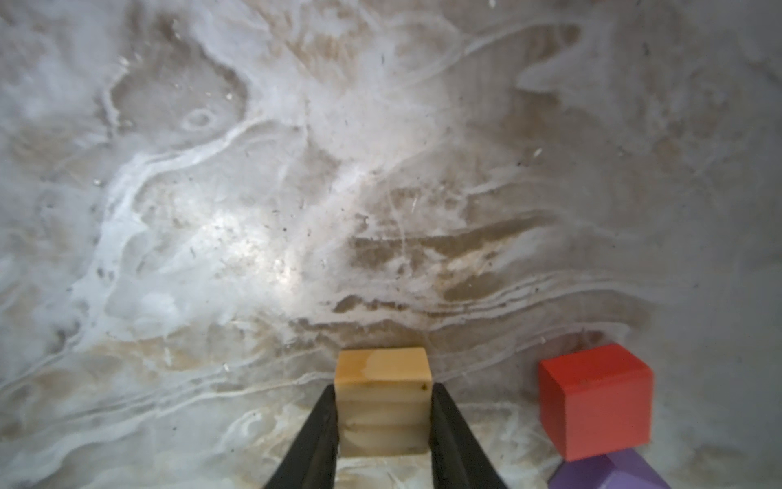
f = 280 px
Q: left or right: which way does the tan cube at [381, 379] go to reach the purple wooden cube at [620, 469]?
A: Right.
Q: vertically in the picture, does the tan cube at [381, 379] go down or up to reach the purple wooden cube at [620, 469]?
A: Down.
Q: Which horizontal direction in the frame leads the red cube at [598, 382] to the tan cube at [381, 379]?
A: Left.
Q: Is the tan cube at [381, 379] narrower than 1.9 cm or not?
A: No.
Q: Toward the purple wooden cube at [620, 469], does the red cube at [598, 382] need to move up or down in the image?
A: Down.
